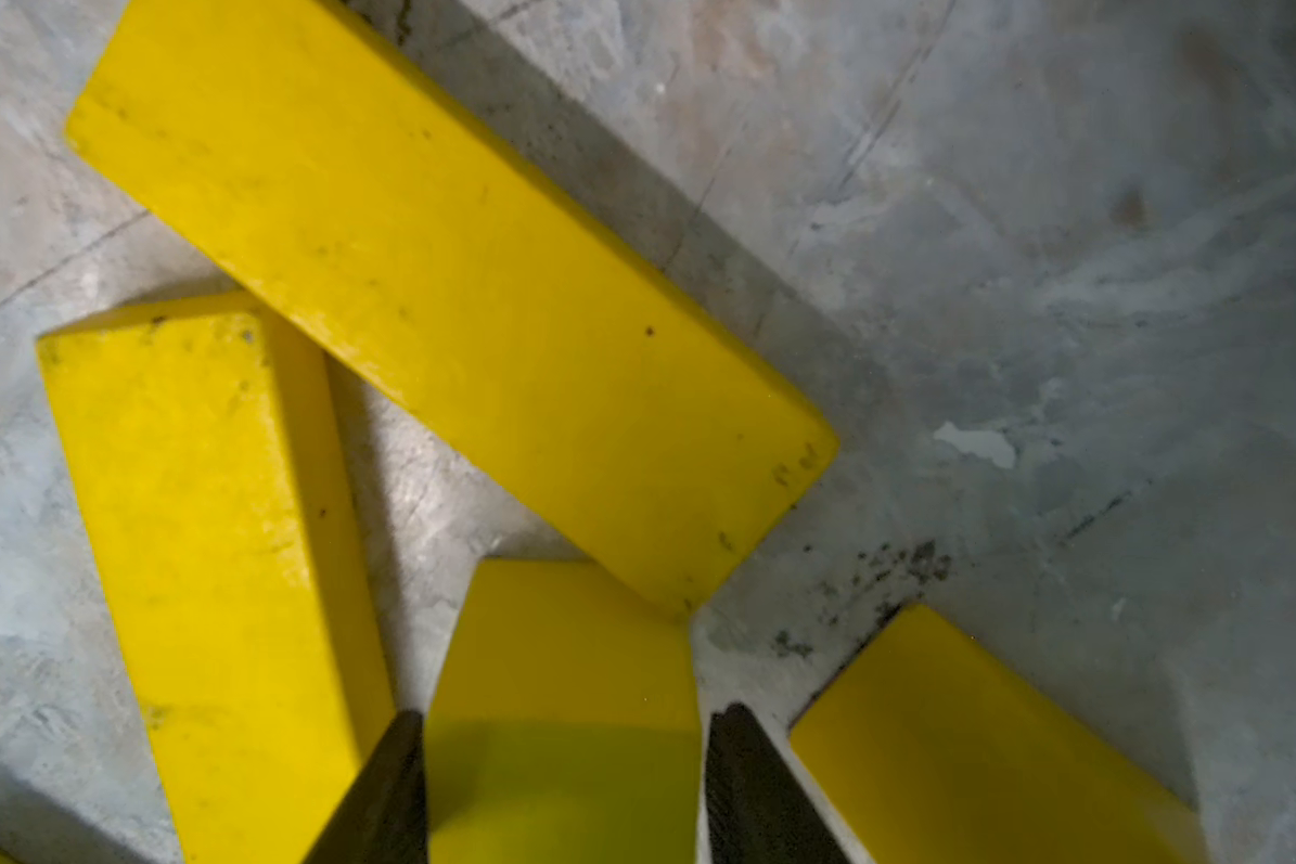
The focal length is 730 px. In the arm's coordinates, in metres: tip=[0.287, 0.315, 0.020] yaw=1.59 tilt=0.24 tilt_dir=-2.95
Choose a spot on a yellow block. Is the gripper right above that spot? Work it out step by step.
Yellow block: at (185, 389)
Where the gripper would land: (553, 748)
Gap right in the image ~ -0.043 m
Gap up in the image ~ 0.046 m
Image right, in the arm's axes = (cos(yaw), sin(yaw)) = (cos(1.59), sin(1.59)) = (-0.019, 1.000)
Image up, in the arm's axes = (-sin(yaw), cos(yaw)) = (-1.000, -0.019)
Move = gap right * image right + gap up * image up = -0.043 * (-0.019, 1.000) + 0.046 * (-1.000, -0.019) = (-0.045, -0.044) m
Target = tip + move = (0.287, 0.315) + (-0.045, -0.044) = (0.242, 0.271) m
Length of the move = sqrt((-0.045)**2 + (-0.044)**2) = 0.063 m
Lined up (within 0.02 m)? 0.063 >= 0.02, so no
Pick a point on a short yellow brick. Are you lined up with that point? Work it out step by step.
Short yellow brick: at (562, 737)
Where the gripper would land: (553, 748)
Gap right in the image ~ 0.001 m
Gap up in the image ~ 0.014 m
Image right, in the arm's axes = (cos(yaw), sin(yaw)) = (cos(1.59), sin(1.59)) = (-0.019, 1.000)
Image up, in the arm's axes = (-sin(yaw), cos(yaw)) = (-1.000, -0.019)
Move = gap right * image right + gap up * image up = 0.001 * (-0.019, 1.000) + 0.014 * (-1.000, -0.019) = (-0.014, 0.001) m
Target = tip + move = (0.287, 0.315) + (-0.014, 0.001) = (0.273, 0.316) m
Length of the move = sqrt((-0.014)**2 + 0.001**2) = 0.014 m
Lined up (within 0.02 m)? 0.014 < 0.02, so yes
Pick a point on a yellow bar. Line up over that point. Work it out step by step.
Yellow bar: at (1039, 850)
Where the gripper would land: (553, 748)
Gap right in the image ~ 0.059 m
Gap up in the image ~ -0.006 m
Image right, in the arm's axes = (cos(yaw), sin(yaw)) = (cos(1.59), sin(1.59)) = (-0.019, 1.000)
Image up, in the arm's axes = (-sin(yaw), cos(yaw)) = (-1.000, -0.019)
Move = gap right * image right + gap up * image up = 0.059 * (-0.019, 1.000) + (-0.006) * (-1.000, -0.019) = (0.005, 0.059) m
Target = tip + move = (0.287, 0.315) + (0.005, 0.059) = (0.292, 0.374) m
Length of the move = sqrt(0.005**2 + 0.059**2) = 0.059 m
Lined up to begin with (within 0.02 m)? 0.059 >= 0.02, so no
